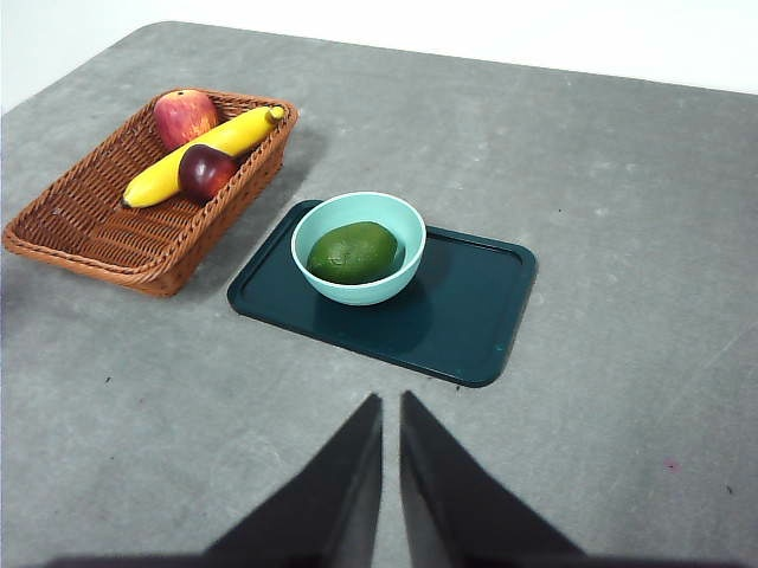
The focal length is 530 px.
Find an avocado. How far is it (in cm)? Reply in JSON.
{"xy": [353, 253], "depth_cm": 46.8}
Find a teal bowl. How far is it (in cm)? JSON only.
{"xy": [385, 210], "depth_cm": 50.3}
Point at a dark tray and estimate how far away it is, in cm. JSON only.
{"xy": [448, 328], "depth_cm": 47.0}
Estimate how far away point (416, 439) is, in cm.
9.7
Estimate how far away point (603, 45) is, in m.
0.718
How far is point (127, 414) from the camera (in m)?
0.443
